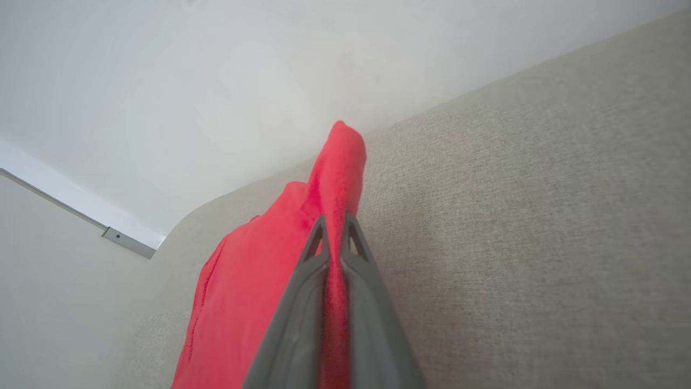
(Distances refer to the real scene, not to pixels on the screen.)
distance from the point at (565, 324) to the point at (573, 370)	2 centimeters
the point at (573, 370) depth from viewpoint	10 centimeters
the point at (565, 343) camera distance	11 centimeters
